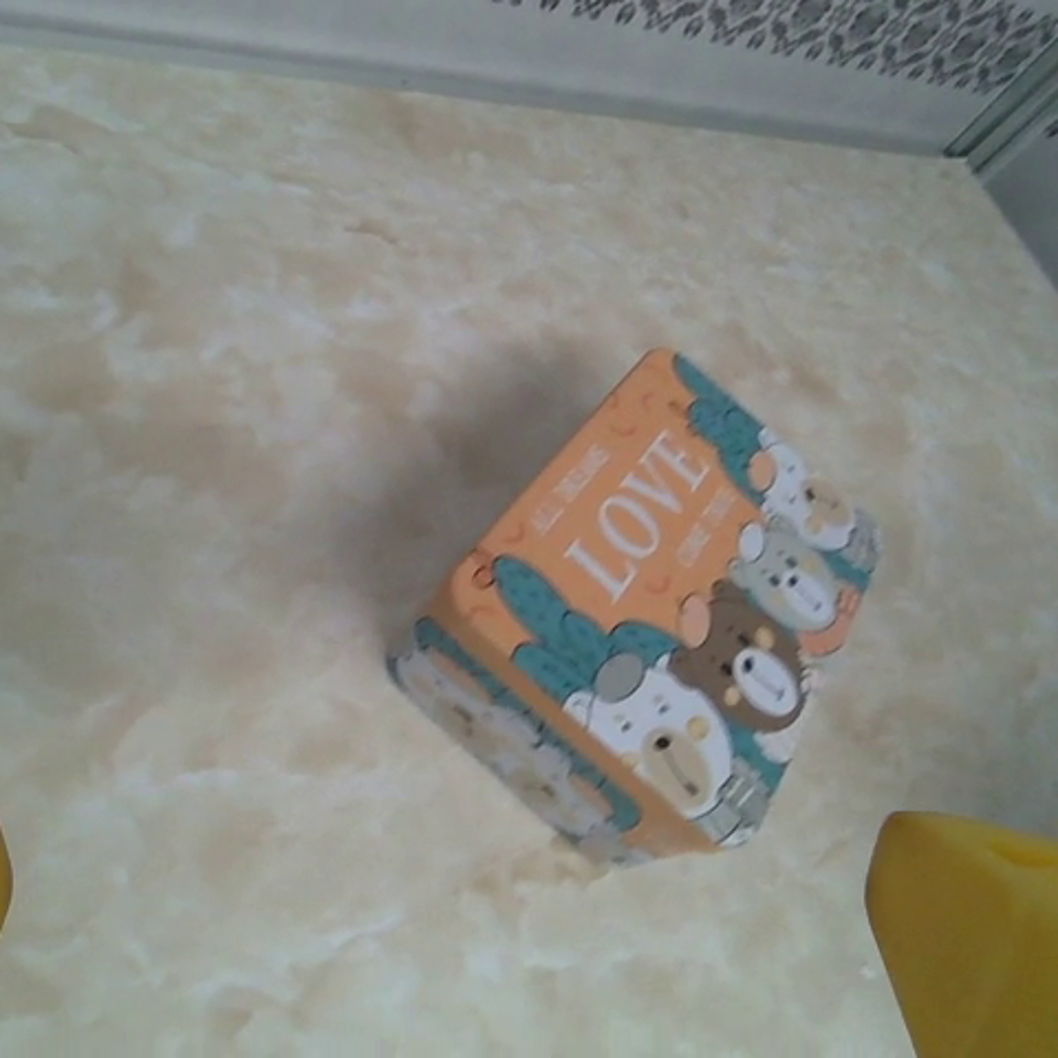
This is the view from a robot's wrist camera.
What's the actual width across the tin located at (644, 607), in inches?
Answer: Somewhere near 5.0 inches.
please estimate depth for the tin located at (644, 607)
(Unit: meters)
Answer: It's 0.301 meters away.
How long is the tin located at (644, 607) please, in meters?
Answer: I make the tin located at (644, 607) about 0.181 meters.
